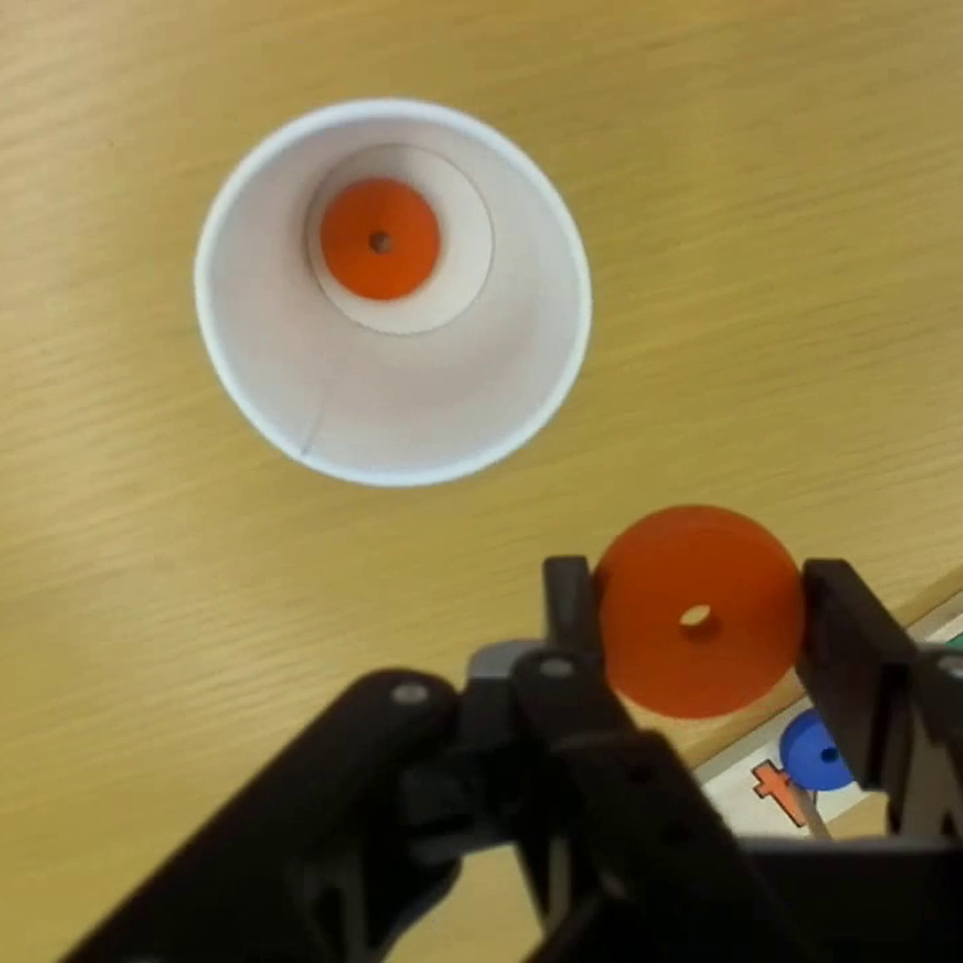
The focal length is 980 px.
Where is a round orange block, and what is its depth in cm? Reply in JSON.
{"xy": [698, 586], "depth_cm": 16.0}
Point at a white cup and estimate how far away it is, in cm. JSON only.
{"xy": [401, 389], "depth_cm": 28.8}
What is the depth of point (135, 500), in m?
0.351
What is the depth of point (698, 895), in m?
0.079
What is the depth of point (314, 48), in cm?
29.9
